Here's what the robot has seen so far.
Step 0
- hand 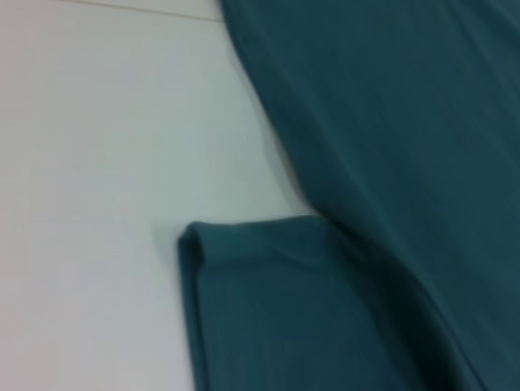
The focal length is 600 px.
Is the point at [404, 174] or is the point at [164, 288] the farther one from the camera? The point at [404, 174] is the farther one.
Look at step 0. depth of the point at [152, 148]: Estimated at 0.258 m.
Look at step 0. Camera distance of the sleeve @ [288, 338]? 0.225 m or so.
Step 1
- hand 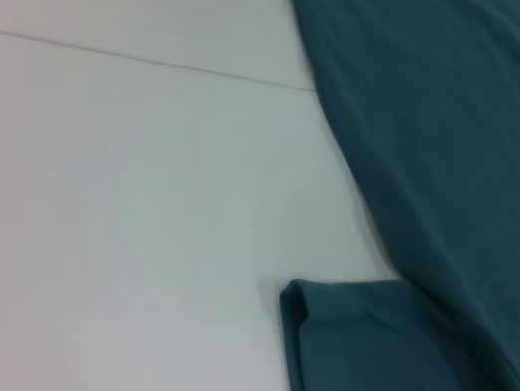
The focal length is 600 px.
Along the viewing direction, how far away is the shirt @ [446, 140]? About 0.368 m.
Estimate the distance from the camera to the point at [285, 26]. Roughly 0.395 m.
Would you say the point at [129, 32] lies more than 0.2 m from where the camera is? yes
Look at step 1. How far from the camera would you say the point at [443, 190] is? It's about 0.335 m away.
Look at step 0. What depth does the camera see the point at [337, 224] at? I'd say 0.265 m.
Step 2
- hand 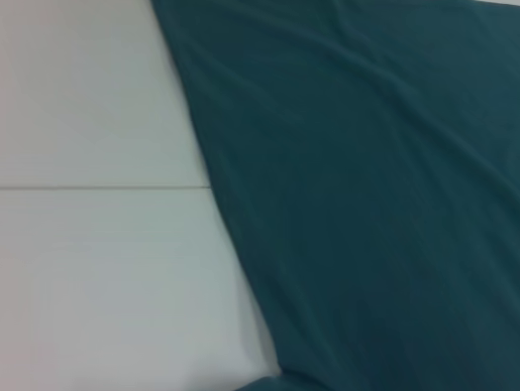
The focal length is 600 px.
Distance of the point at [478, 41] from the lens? Somewhere near 0.634 m.
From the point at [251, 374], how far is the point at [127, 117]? My estimate is 0.203 m.
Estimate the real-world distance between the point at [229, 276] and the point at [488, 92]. About 0.344 m apart.
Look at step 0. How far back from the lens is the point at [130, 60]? Roughly 0.287 m from the viewpoint.
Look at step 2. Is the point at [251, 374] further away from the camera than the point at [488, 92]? no
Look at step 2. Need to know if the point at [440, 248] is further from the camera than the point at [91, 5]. no
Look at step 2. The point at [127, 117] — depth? Somewhere near 0.416 m.
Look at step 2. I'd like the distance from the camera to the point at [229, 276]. The depth is 0.342 m.
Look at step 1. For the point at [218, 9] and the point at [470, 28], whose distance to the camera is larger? The point at [470, 28], by depth.
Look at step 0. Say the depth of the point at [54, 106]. Approximately 0.254 m.
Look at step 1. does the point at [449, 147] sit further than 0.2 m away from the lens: yes
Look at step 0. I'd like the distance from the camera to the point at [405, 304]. 0.244 m.
